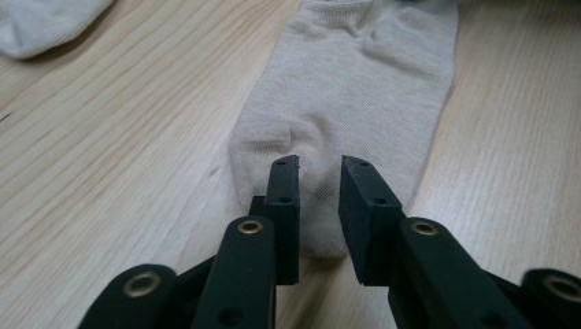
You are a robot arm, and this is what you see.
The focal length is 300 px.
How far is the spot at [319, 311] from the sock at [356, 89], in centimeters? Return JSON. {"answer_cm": 8.4}
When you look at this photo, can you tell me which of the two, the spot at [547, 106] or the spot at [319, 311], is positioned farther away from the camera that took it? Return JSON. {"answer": "spot at [547, 106]"}
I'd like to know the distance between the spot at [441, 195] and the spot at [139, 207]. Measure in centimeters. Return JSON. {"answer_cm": 11.7}
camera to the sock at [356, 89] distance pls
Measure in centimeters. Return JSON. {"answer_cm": 12.2}
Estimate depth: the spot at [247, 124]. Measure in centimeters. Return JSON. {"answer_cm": 11.2}
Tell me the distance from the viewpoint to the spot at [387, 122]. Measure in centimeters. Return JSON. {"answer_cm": 11.3}
